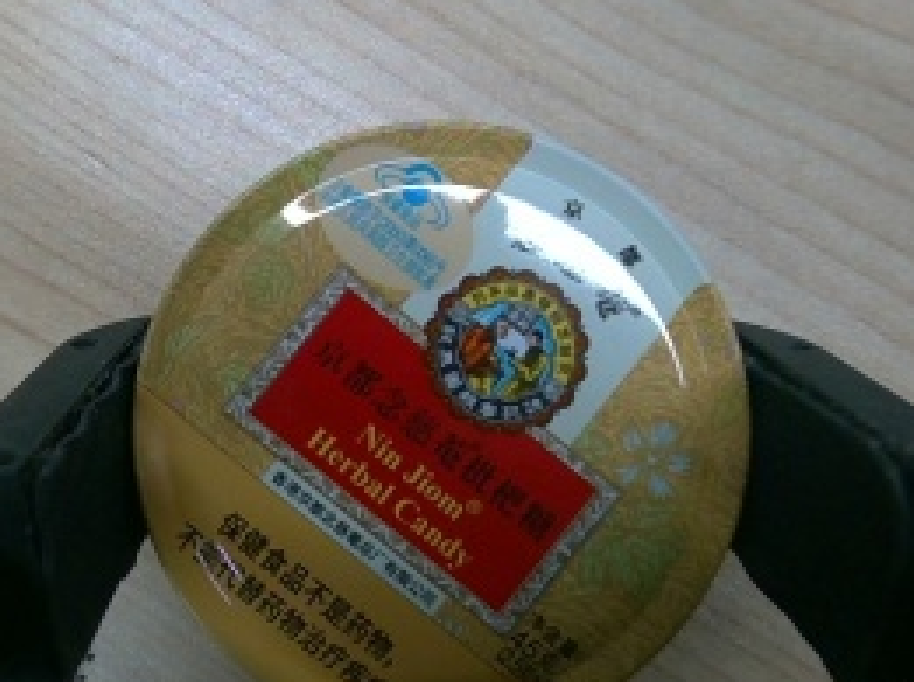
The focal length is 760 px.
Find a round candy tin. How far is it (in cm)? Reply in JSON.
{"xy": [442, 379], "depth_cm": 7.5}
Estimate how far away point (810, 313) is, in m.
0.115
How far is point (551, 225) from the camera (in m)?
0.075
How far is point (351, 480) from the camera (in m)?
0.076
